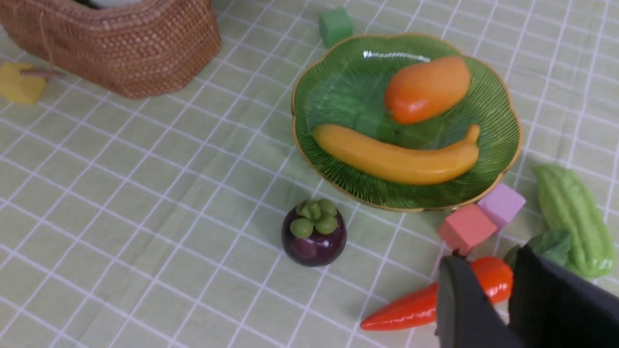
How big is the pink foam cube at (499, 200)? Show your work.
Actual size ≈ 3.3 cm
Edges: (491, 191), (514, 217)
Size in the image = √((514 − 491)² + (217 − 191)²) = 35 px
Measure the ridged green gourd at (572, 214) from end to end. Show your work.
Actual size ≈ 11.9 cm
Edges: (549, 164), (600, 276)
Size in the image = √((600 − 549)² + (276 − 164)²) = 123 px
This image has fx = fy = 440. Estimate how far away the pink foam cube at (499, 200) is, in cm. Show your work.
Distance = focal length × actual size ÷ size in the image = 440 × 3.3 ÷ 35 = 41.5 cm
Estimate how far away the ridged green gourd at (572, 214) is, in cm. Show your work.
Distance = focal length × actual size ÷ size in the image = 440 × 11.9 ÷ 123 = 42.6 cm
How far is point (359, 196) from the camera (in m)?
0.459
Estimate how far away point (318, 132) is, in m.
0.472
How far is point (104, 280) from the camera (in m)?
0.426
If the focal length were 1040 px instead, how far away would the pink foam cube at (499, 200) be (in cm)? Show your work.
Distance = focal length × actual size ÷ size in the image = 1040 × 3.3 ÷ 35 = 98.1 cm
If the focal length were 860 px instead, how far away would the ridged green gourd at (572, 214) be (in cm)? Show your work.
Distance = focal length × actual size ÷ size in the image = 860 × 11.9 ÷ 123 = 83.2 cm
